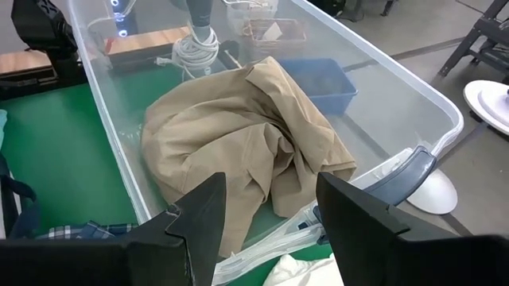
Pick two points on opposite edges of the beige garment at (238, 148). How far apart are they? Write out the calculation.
Physical size: about 26.0 cm
Endpoints: (165, 197), (310, 101)
Size in pixels = sqrt((310 - 165)^2 + (197 - 101)^2) = 174 px
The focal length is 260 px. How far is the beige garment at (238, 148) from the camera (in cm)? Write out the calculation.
Depth = focal length * physical size / size in pixels = 260 * 26.0 / 174 = 38.9 cm
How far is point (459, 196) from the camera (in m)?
1.643
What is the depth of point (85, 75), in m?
0.602
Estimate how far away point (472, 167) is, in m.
1.830
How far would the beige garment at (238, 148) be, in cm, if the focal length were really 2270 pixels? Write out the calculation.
Depth = focal length * physical size / size in pixels = 2270 * 26.0 / 174 = 339.2 cm
